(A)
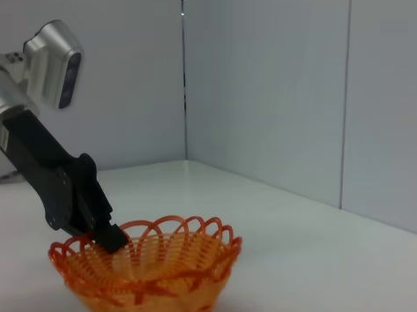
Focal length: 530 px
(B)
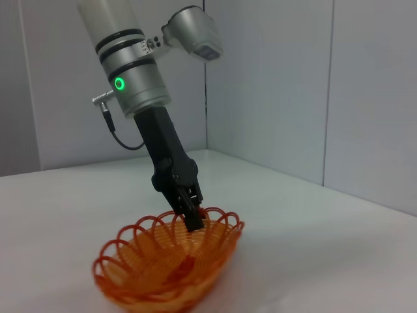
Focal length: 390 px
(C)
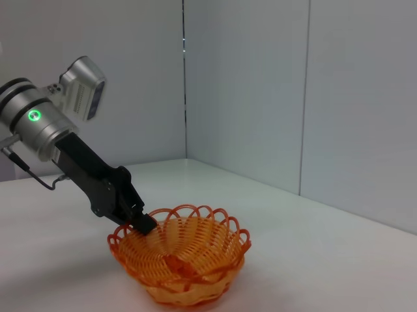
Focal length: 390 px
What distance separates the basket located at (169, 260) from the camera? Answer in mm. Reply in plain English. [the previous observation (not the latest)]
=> Looking through the camera, the basket located at (169, 260) is about 418 mm away.
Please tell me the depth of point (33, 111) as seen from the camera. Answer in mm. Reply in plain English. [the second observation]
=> The camera is separated from point (33, 111) by 841 mm.
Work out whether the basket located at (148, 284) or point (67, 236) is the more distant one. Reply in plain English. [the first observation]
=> In terms of distance to the camera, between the basket located at (148, 284) and point (67, 236) the larger belongs to point (67, 236).
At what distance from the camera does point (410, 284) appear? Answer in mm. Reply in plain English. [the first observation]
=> The camera sees point (410, 284) at a depth of 484 mm.
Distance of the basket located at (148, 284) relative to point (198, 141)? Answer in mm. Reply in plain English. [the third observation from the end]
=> Point (198, 141) and the basket located at (148, 284) are 692 mm apart.
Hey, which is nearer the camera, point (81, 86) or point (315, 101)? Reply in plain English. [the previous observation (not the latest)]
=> From the camera's viewpoint, the closer of point (81, 86) and point (315, 101) is point (315, 101).
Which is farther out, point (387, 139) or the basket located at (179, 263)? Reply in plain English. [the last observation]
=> Checking point (387, 139) against the basket located at (179, 263), the farther from the camera turns out to be point (387, 139).
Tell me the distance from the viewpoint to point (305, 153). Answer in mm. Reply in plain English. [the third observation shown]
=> The camera sees point (305, 153) at a depth of 693 mm.
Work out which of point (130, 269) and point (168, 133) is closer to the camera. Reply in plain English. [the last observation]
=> Comparing point (130, 269) and point (168, 133), the smaller distance from the camera belongs to point (130, 269).
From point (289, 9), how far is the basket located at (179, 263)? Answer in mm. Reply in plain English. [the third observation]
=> The Euclidean distance from point (289, 9) to the basket located at (179, 263) measures 487 mm.
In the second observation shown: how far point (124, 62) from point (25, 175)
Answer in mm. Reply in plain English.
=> The segment joining point (124, 62) and point (25, 175) has a length of 549 mm.
